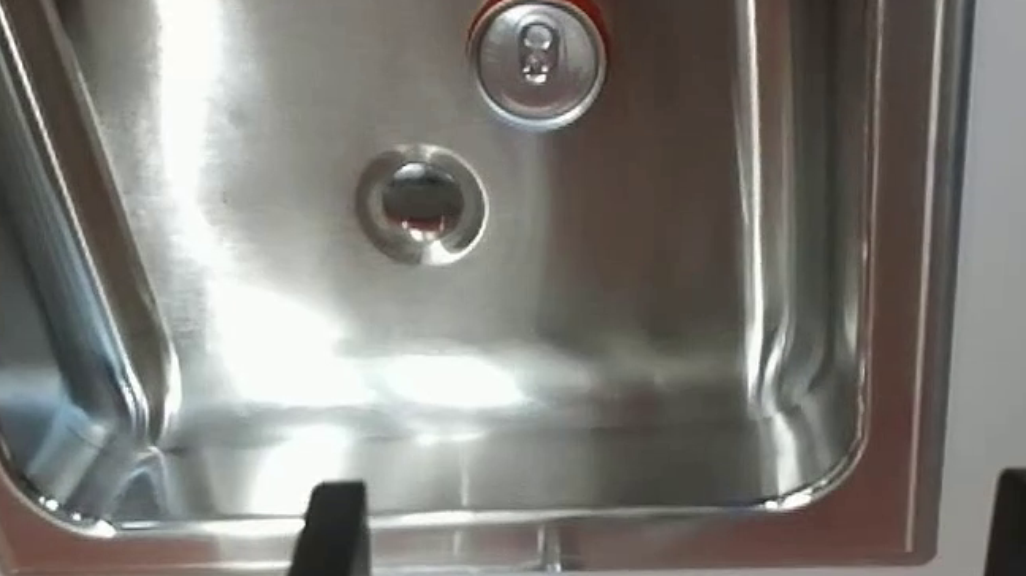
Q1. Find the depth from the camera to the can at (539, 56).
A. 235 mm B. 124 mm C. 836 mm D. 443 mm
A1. D

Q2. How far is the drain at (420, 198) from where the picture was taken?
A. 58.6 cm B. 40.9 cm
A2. A

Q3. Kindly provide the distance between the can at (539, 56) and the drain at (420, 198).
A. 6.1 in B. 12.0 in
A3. A

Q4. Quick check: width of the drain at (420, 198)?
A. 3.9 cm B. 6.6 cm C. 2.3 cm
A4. B

